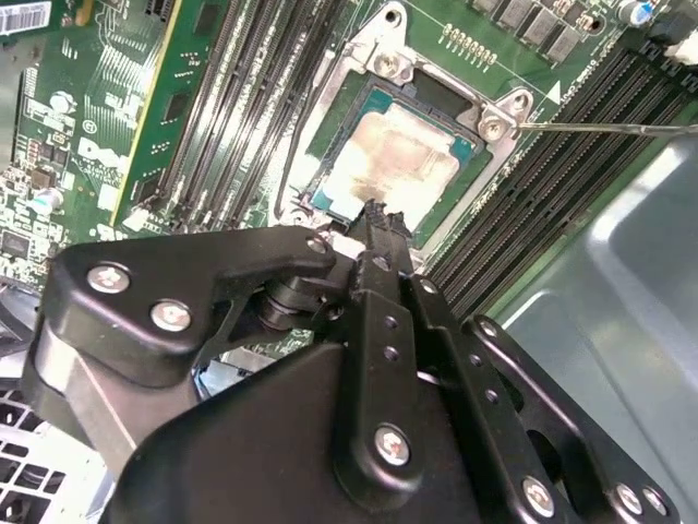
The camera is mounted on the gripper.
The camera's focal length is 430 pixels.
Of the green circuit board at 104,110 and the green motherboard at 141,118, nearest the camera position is the green motherboard.
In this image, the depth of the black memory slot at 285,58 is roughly 15.0 centimeters.
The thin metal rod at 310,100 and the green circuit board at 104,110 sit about 7.8 centimeters from each other.
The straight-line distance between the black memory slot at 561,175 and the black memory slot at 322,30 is 10.9 centimeters.
